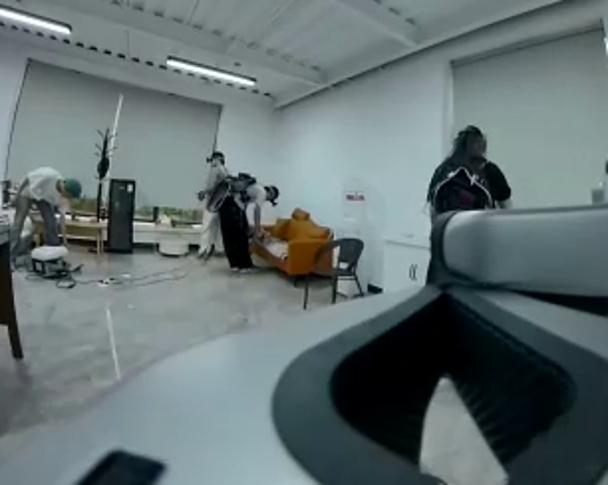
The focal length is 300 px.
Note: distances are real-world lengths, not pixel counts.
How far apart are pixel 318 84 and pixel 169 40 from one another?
83.33 inches

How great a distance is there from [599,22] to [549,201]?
1612 millimetres

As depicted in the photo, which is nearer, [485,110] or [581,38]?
[581,38]

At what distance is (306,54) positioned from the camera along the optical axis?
3684 millimetres

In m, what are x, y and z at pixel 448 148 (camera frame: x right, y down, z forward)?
(1.369, -0.886, 2.602)

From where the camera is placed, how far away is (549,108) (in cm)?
168.9

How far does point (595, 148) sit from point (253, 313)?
3.354 meters

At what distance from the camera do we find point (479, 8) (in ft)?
5.813

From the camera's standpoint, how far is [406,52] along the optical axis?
2690mm

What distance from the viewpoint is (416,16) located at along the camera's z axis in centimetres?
227.5

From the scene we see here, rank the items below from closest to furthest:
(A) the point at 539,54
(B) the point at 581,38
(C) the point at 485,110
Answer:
(B) the point at 581,38
(A) the point at 539,54
(C) the point at 485,110

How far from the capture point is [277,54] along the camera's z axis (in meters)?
3.811

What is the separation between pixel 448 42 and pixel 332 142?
2.200 m

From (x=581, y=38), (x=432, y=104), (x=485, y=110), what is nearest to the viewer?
(x=581, y=38)

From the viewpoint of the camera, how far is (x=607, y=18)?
38.71 inches

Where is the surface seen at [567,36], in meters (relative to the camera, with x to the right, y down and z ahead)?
(2.062, -1.615, 1.379)

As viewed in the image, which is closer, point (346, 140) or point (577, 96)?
point (577, 96)

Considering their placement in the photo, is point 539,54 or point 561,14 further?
point 539,54

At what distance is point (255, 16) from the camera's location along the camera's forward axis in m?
2.859

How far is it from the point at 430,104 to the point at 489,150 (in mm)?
856

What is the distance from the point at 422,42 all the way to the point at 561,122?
166.0cm

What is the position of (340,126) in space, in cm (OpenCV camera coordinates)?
(44.3, -159.8, 404.5)

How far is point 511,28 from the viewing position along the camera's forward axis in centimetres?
171.4
